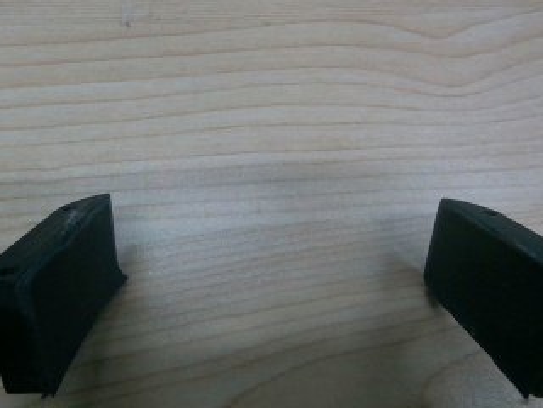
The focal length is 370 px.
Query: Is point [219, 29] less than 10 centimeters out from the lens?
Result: no
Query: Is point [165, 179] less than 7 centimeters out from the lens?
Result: no
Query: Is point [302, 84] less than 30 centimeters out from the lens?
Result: yes
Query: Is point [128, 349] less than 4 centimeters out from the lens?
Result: no
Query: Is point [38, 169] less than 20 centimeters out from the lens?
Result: yes
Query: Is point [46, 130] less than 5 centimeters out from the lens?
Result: no
